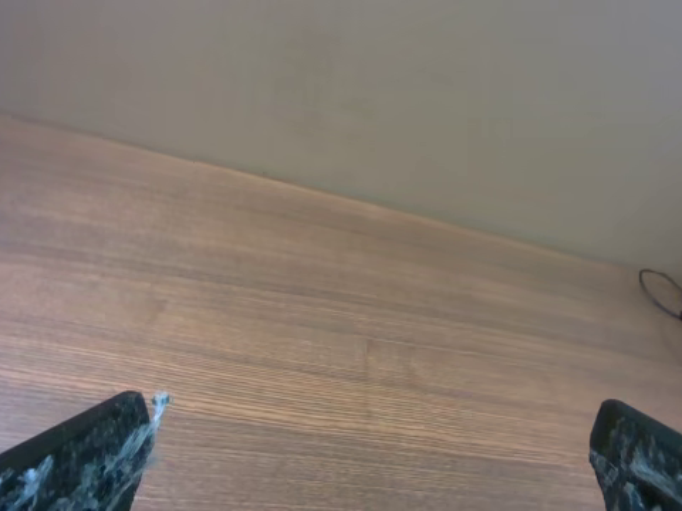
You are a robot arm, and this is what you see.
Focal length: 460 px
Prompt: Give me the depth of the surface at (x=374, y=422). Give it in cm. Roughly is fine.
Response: Approx. 32 centimetres

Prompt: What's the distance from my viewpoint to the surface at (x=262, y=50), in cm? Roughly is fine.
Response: Approx. 54 centimetres

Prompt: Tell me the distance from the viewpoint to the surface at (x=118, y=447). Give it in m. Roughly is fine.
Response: Approx. 0.09 metres

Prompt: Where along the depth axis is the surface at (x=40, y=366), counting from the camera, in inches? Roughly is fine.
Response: Approx. 12 inches

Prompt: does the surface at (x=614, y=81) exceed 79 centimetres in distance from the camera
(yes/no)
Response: No

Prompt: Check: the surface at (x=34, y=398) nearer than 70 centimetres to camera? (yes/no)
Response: Yes

